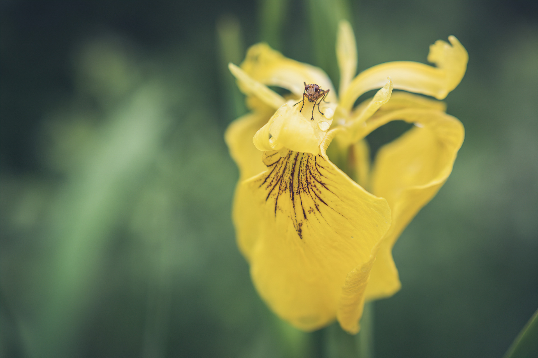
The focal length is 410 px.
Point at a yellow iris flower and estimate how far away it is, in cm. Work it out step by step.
Location: (320, 199)
Edge pixels: (283, 318), (380, 64)
Apparent size = √((380 - 283)² + (318 - 64)²) = 272 px
Actual size ≈ 6.4 cm
Depth = focal length × actual size / apparent size = 410 × 6.4 / 272 = 9.6 cm
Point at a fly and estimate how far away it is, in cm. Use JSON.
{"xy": [313, 96], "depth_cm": 9.1}
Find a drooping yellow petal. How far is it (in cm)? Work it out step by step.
Location: (311, 234)
Edge pixels: (304, 329), (325, 138)
Apparent size = √((325 - 304)² + (329 - 138)²) = 192 px
Actual size ≈ 4.4 cm
Depth = focal length × actual size / apparent size = 410 × 4.4 / 192 = 9.4 cm
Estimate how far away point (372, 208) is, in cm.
8.2
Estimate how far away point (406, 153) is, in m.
0.120
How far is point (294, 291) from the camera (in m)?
0.100
